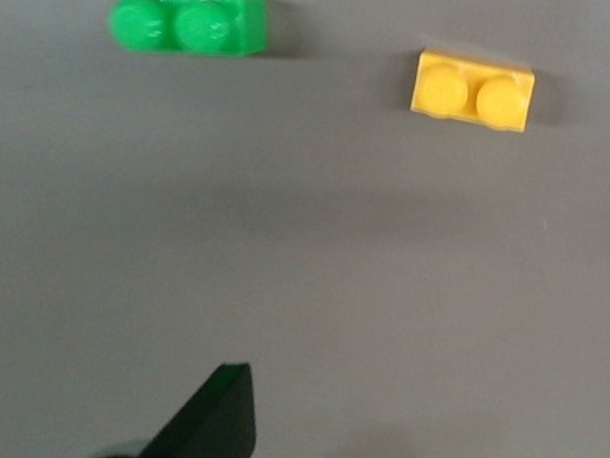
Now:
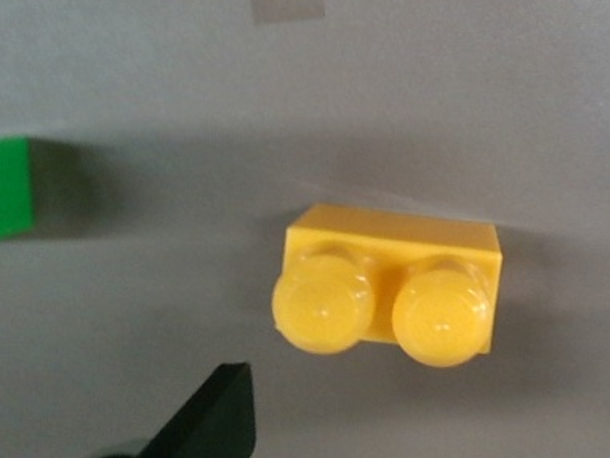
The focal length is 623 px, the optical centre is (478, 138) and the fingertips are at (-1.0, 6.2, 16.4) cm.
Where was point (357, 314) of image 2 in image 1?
[459, 98]
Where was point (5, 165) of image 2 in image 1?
[254, 12]
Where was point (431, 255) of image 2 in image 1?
[496, 74]
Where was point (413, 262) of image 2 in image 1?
[487, 77]
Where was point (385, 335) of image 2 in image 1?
[471, 112]
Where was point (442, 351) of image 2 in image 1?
[501, 120]
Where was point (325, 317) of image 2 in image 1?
[443, 98]
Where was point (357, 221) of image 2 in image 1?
[455, 56]
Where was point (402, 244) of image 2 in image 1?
[481, 68]
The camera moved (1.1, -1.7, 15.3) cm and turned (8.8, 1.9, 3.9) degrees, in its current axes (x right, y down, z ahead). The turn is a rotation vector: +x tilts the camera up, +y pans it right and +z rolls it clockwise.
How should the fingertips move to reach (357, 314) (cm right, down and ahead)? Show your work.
In image 1: (459, 98)
Lens distortion: small
Corrected for the turn = (459, 98) rotated by (-8.8, -1.9, -3.9) degrees = (439, 196)
Parallax in y = 196 - 314 = -118 px
Pixels from centre = 196 - 138 = 58 px
Depth = (focal length · move down - pixels from centre · move ahead) / parallax = (623 · (-1.7) - 58 · 15.3) / (-118) = (-1059.1 - 887.4) / (-118) = -1946.5 / (-118) = 16.5 cm
Right of the camera = (x - centre x) · depth / focal length = (357 - 478) · 16.5 / 623 = -3.2 cm
Down from the camera = (y - centre y) · depth / focal length = (314 - 138) · 16.5 / 623 = 4.7 cm
Offset = (right, down, depth) - fingertips = (-3.2, 4.7, 16.5) - (-1.0, 6.2, 16.4) = (-2.2, -1.5, 0.1) cm
Between the fingers? maybe
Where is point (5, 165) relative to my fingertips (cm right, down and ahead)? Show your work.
In image 1: (254, 12)
Lens distortion: small
Corrected for the turn = (254, 12) rotated by (-8.8, -1.9, -3.9) degrees = (230, 124)
Parallax in x = 230 - 5 = 225 px
Pixels from centre = 230 - 478 = -248 px
Depth = (focal length · move right - pixels from centre · move ahead) / parallax = (623 · 1.1 - (-248) · 15.3) / 225 = (685.3 - (-3794.4)) / 225 = 4479.7 / 225 = 19.9 cm
Right of the camera ≈ -15.3 cm
Down from the camera ≈ 0.9 cm
Offset = (right, down, depth) - fingertips = (-15.3, 0.9, 19.9) - (-1.0, 6.2, 16.4) = (-14.3, -5.3, 3.5) cm
Between the fingers? no
